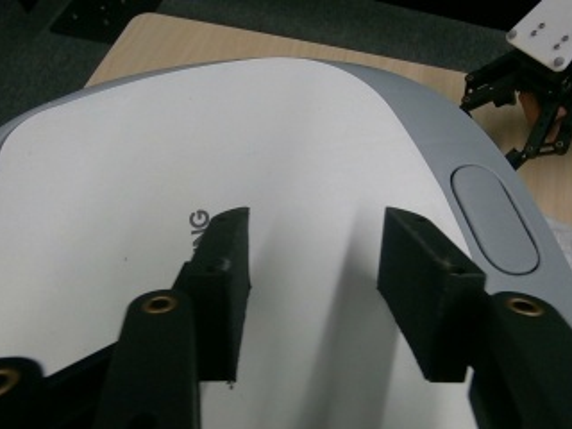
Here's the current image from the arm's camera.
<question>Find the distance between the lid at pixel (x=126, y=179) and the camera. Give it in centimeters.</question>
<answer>roughly 13.7 cm</answer>
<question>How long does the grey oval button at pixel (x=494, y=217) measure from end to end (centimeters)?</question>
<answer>roughly 4.1 cm</answer>
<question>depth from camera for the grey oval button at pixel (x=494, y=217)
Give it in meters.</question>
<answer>roughly 0.130 m</answer>
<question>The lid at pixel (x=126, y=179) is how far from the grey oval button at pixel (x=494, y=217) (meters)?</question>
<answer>roughly 0.128 m</answer>
